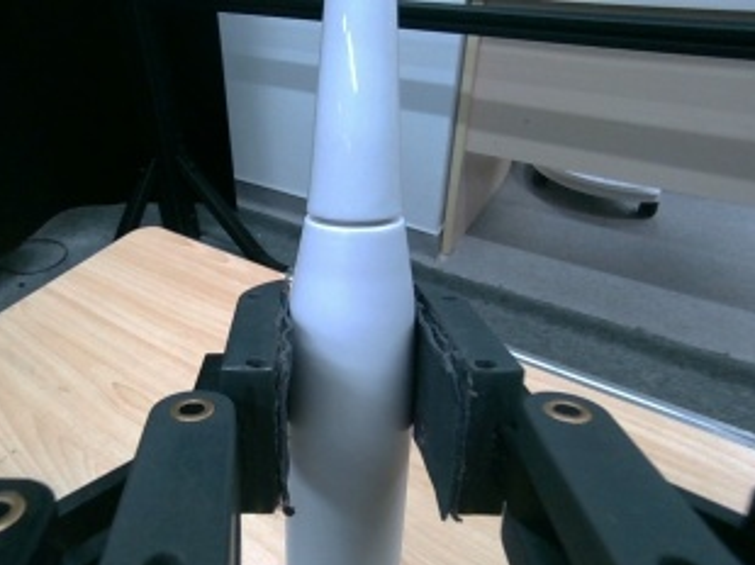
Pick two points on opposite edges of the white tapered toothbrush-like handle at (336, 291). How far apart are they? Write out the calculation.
Real span ≈ 2.0 cm
Edge pixels: (293, 291), (412, 292)
Span in the image = √((412 - 293)² + (292 - 291)²) = 119 px
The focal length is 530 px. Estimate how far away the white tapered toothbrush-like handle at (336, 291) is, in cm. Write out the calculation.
Depth = focal length · real span / span in the image = 530 · 2.0 / 119 = 8.9 cm
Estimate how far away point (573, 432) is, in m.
0.065
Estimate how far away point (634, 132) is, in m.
1.108
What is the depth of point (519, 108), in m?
1.204
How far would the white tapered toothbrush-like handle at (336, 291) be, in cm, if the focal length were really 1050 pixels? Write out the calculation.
Depth = focal length · real span / span in the image = 1050 · 2.0 / 119 = 17.6 cm
